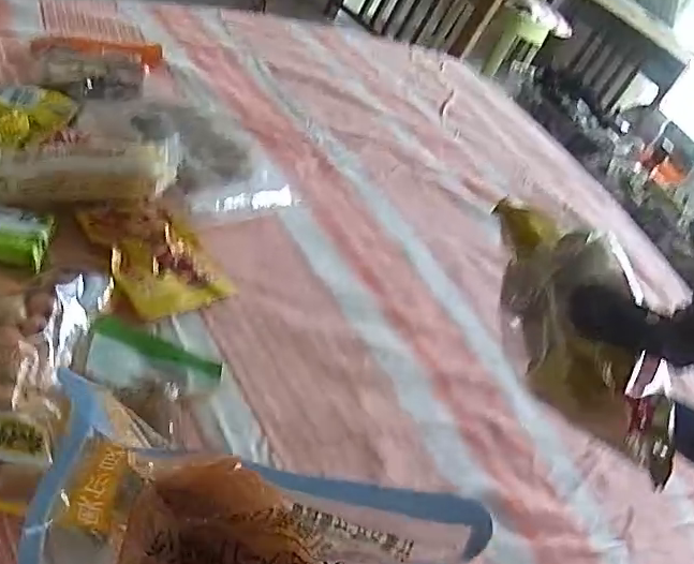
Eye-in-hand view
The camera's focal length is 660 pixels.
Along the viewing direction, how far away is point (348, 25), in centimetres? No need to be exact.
~249 centimetres
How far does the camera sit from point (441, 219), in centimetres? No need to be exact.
~51 centimetres
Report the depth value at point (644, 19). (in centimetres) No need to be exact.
~236 centimetres
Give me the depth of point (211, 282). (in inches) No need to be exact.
~13 inches
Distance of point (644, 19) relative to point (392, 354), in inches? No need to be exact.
~102 inches
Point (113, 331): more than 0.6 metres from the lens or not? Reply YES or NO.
NO
